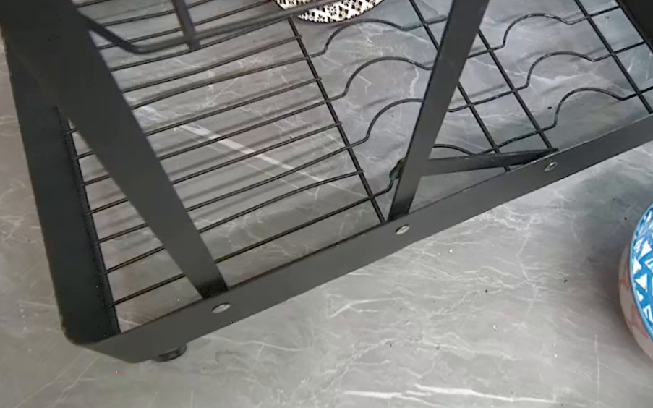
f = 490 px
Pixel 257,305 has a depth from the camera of 26.5 centimeters.
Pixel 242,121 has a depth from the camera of 34.5 centimeters.
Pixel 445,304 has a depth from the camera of 29.5 centimeters.
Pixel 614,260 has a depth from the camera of 30.2 centimeters.
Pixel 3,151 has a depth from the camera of 34.3 centimeters.
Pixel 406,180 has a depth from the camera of 21.6 centimeters.
